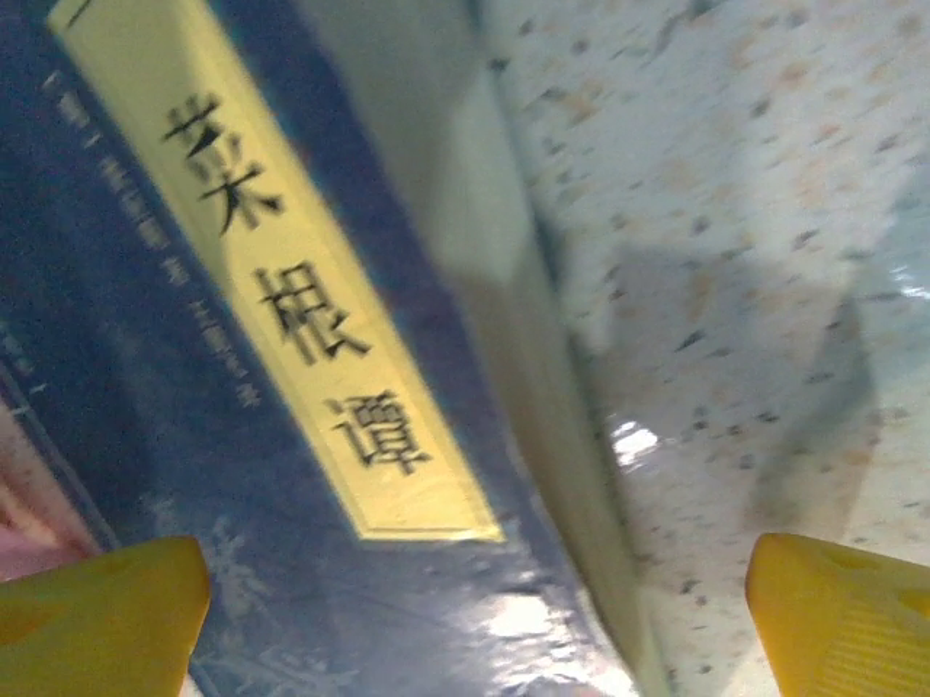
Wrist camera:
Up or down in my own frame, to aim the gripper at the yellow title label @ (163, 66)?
up
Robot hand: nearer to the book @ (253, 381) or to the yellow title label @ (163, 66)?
the book
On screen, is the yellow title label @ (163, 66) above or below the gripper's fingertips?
above
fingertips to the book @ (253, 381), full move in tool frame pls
left by 1.5 inches, up by 1.0 inches and forward by 0.6 inches
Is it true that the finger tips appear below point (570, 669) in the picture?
no
